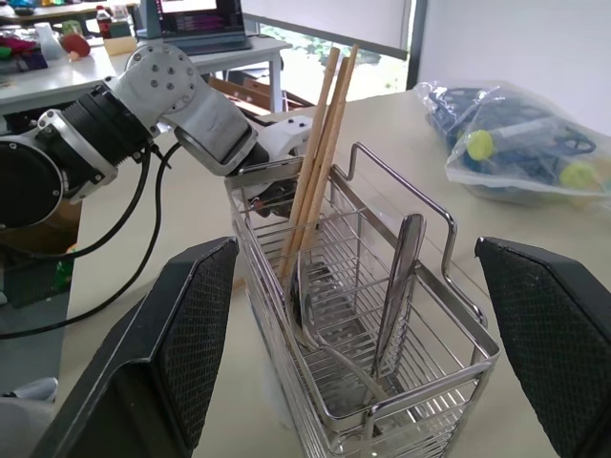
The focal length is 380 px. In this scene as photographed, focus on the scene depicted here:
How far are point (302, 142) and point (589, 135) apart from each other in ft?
1.376

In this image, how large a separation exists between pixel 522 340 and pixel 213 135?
10.91 inches

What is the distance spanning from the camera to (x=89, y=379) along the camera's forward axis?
0.179ft

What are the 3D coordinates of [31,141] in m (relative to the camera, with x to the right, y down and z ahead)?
(-0.187, -0.061, 0.260)

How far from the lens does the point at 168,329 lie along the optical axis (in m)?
0.061

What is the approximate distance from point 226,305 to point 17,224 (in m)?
0.248

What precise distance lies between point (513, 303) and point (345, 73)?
0.239 metres

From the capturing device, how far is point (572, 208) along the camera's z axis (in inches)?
19.84

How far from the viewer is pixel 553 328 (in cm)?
6.9

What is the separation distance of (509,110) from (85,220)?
609mm

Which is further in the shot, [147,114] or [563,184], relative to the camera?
[563,184]

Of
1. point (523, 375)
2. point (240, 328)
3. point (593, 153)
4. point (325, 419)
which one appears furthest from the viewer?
point (593, 153)

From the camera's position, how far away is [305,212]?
0.967 ft

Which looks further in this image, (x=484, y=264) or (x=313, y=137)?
(x=313, y=137)

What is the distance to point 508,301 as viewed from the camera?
0.279ft

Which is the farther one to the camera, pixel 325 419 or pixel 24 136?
pixel 24 136

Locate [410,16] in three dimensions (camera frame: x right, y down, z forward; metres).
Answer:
(0.321, -0.623, 1.097)

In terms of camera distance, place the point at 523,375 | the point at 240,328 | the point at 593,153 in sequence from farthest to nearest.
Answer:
the point at 593,153
the point at 240,328
the point at 523,375

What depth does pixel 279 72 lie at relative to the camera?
1441 millimetres

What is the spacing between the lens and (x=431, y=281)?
0.630 ft

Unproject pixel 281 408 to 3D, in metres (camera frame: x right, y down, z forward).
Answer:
(-0.015, 0.140, 0.292)

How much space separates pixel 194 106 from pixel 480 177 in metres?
0.342

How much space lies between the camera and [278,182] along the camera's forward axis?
0.304 m
